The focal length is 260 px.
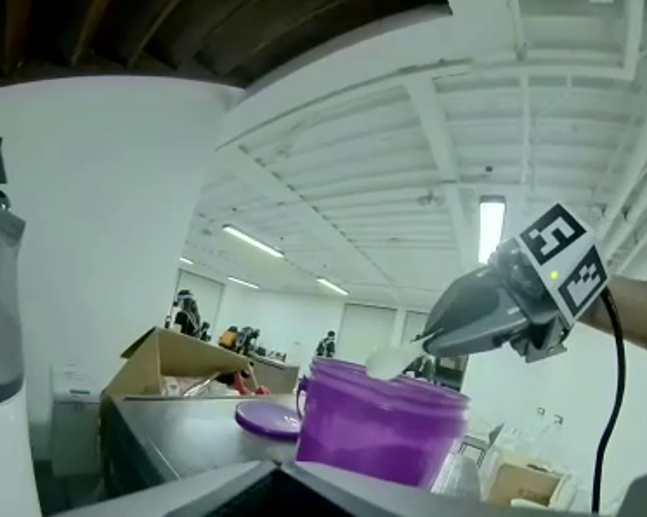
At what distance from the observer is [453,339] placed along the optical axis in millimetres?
246

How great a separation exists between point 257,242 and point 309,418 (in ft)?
13.51

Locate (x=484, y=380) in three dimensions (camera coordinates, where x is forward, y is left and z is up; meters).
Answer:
(4.122, -2.985, -1.987)

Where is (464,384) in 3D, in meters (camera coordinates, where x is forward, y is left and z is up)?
(4.499, -2.808, -2.241)

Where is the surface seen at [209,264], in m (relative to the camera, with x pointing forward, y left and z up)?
(4.494, 2.048, -0.046)

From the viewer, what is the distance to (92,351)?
0.91 metres

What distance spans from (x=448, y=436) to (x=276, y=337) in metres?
5.23

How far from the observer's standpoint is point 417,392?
176mm

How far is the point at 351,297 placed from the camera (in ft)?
18.68

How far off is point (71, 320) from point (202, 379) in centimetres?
69.1

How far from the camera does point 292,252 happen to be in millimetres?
4649

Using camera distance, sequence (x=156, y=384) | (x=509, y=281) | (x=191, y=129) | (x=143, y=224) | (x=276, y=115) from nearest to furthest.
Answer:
(x=509, y=281) → (x=156, y=384) → (x=143, y=224) → (x=191, y=129) → (x=276, y=115)

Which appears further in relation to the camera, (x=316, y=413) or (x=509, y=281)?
(x=509, y=281)

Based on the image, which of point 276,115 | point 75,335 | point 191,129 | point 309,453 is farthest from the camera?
point 276,115

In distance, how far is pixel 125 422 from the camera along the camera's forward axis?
24.9cm

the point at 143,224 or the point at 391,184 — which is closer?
the point at 143,224

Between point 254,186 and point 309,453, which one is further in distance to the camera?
point 254,186

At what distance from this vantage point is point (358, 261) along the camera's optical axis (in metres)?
4.50

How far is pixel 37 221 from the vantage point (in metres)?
0.73

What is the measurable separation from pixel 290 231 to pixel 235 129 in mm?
2259

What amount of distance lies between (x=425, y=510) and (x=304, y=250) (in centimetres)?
450.8

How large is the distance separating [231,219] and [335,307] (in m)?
2.81

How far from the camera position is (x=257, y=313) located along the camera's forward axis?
5.16 m
